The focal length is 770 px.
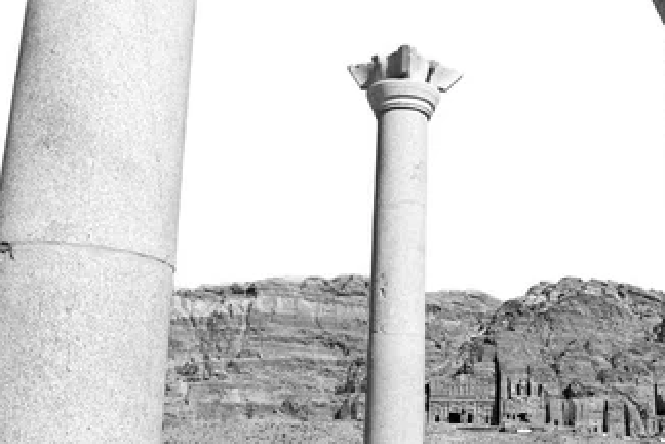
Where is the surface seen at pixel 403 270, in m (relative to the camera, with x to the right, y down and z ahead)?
(0.99, 0.67, 10.70)

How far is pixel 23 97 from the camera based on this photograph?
12.0 feet

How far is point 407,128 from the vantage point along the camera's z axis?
11.1 m

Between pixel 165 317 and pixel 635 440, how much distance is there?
5400 cm

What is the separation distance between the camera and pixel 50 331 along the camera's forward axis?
326 cm

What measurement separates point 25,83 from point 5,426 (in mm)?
1495

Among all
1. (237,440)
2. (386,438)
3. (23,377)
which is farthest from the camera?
(237,440)

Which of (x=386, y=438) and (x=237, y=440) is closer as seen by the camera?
(x=386, y=438)

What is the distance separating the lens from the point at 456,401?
77599 millimetres

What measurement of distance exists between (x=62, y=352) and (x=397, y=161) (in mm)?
8218

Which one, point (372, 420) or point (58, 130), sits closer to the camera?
point (58, 130)

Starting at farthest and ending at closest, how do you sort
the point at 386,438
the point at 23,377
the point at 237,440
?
the point at 237,440, the point at 386,438, the point at 23,377

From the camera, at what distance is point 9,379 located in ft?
10.6

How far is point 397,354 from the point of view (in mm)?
10375

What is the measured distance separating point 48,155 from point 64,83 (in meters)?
0.33

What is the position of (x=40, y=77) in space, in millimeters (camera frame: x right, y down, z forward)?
(-1258, -625, 3618)

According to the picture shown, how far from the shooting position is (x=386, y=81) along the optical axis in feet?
37.1

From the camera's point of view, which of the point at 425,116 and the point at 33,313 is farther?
the point at 425,116

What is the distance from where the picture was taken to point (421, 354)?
10477 millimetres

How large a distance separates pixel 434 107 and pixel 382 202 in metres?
1.64

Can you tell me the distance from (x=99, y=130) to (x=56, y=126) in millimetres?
177

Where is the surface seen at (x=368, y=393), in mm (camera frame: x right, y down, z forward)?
(503, 2363, 10582)

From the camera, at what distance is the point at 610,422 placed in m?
64.1
